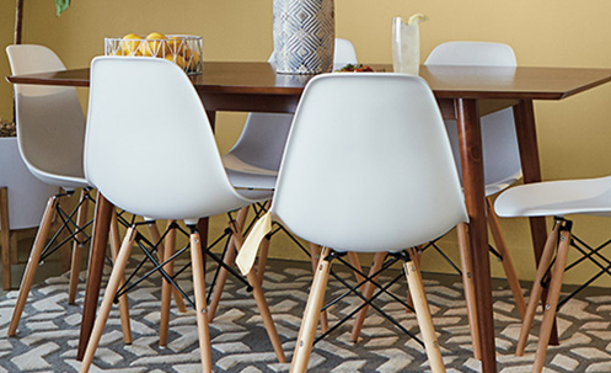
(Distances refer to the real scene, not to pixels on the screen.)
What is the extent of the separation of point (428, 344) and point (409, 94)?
556 mm

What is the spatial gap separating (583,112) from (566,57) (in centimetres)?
21

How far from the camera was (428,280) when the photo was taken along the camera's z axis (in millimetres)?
4111

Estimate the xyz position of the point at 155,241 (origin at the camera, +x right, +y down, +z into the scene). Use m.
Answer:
(-0.47, 0.17, 3.61)

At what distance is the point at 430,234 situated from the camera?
245 cm

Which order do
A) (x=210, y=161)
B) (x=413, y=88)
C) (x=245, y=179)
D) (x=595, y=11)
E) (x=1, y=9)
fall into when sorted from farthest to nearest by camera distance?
1. (x=1, y=9)
2. (x=595, y=11)
3. (x=245, y=179)
4. (x=210, y=161)
5. (x=413, y=88)

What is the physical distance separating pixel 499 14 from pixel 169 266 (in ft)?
5.25

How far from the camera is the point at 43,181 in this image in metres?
3.75

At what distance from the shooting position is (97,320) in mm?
2879

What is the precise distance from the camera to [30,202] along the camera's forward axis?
4.14m

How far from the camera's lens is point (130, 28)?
477 centimetres

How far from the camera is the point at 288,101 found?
278cm

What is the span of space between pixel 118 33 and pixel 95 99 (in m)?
2.13

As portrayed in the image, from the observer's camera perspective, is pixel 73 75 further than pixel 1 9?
No

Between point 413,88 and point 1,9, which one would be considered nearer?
point 413,88

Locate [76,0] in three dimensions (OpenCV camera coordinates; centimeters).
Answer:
(-96, -78, 483)

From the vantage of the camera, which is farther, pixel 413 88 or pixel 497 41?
pixel 497 41

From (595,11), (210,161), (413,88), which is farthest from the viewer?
(595,11)

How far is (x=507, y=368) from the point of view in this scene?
3.03m

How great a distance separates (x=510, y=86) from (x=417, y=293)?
1.84ft

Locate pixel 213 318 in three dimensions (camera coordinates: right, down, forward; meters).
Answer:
(-0.28, 0.40, 3.53)

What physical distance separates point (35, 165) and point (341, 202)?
1416mm

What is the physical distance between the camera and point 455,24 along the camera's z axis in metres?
4.23
